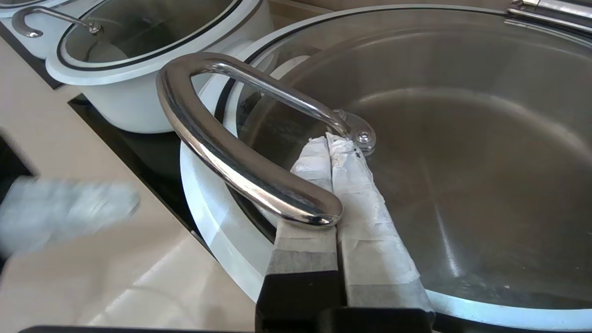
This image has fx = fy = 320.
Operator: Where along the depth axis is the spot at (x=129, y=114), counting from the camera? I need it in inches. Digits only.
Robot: 18.1
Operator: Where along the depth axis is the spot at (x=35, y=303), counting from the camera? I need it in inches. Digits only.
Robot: 13.8
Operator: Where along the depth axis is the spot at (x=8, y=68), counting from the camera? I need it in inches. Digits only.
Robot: 30.8
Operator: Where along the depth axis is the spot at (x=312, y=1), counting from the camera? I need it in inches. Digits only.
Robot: 23.9
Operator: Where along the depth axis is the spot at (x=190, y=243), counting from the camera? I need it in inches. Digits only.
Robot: 13.7
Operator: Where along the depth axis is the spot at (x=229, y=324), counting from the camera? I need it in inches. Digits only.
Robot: 11.2
